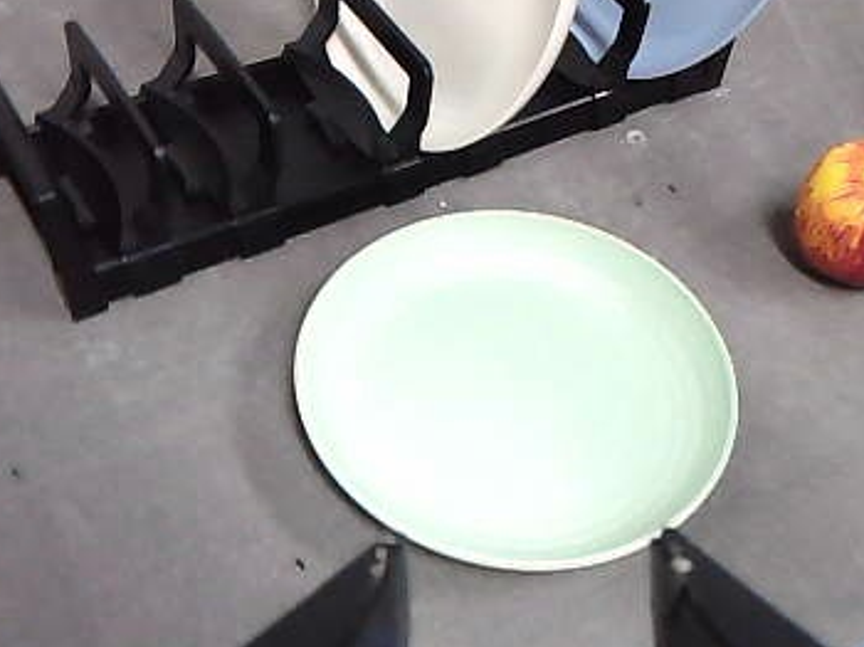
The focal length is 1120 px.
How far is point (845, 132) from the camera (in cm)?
67.6
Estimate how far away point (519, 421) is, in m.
0.51
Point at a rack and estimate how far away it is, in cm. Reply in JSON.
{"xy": [198, 166], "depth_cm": 56.2}
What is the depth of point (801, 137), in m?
0.67
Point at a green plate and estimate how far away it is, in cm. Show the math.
Position in the image: (517, 391)
Edges: (297, 391), (734, 391)
Size in the image = 734 - 297 = 437 px
True size ≈ 20.0 cm
Depth = focal length * true size / size in the image = 1120 * 20.0 / 437 = 51.3 cm
